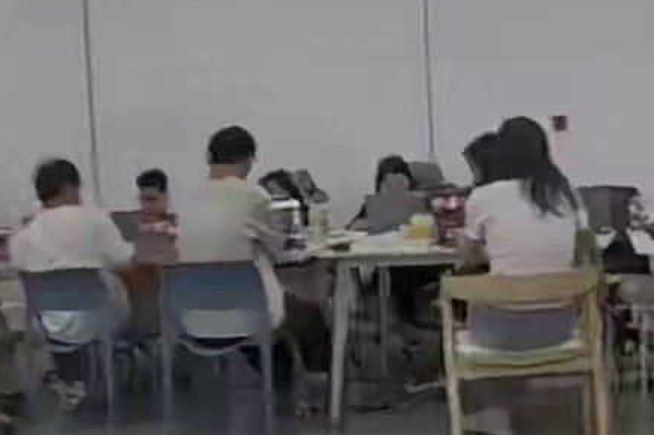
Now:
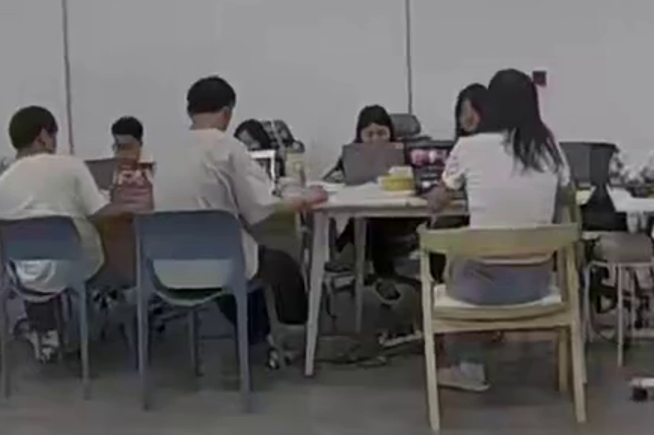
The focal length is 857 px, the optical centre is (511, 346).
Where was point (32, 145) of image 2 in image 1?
[57, 197]
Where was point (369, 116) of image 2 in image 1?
[388, 166]
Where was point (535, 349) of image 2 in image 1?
[560, 394]
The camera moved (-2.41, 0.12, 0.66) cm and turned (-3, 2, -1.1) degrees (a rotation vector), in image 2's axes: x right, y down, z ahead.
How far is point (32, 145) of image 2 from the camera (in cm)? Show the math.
Match in image 1: (57, 197)
Lens distortion: too large to triangulate
Estimated depth ≈ 326.6 cm
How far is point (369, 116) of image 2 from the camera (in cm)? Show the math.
Match in image 1: (388, 166)
Lens distortion: too large to triangulate
Estimated depth ≈ 465.6 cm
